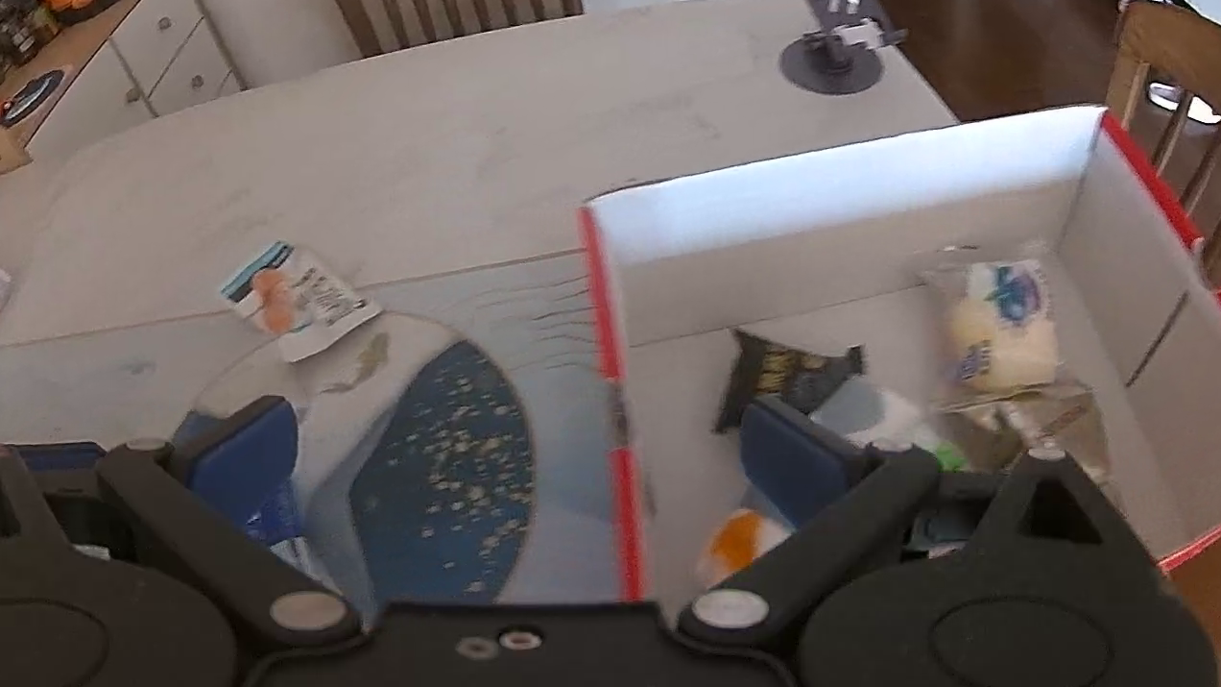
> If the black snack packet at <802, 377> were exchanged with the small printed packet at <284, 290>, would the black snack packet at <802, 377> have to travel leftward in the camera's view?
yes
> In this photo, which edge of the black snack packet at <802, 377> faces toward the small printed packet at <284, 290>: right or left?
left
